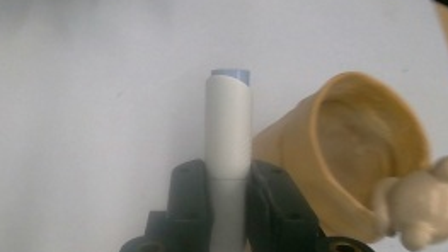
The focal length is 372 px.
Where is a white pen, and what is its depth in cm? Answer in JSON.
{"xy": [229, 189], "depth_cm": 9.6}
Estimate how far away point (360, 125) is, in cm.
19.1
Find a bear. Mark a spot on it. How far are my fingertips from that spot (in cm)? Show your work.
Where the fingertips would meet: at (226, 203), depth ≈ 11.2 cm
Bear: at (426, 201), depth ≈ 12.6 cm
Ahead = object depth - fingertip depth = 12.6 - 11.2 = 1.4 cm
Right of the fingertips ≈ 7.0 cm
Down from the fingertips ≈ 0.0 cm
Total distance = √(ahead² + right² + down²) = √(1.4² + 7.0² + 0.0²) = 7.1 cm
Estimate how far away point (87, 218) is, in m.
0.176
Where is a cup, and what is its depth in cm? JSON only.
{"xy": [348, 160], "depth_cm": 19.5}
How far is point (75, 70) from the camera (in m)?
0.205
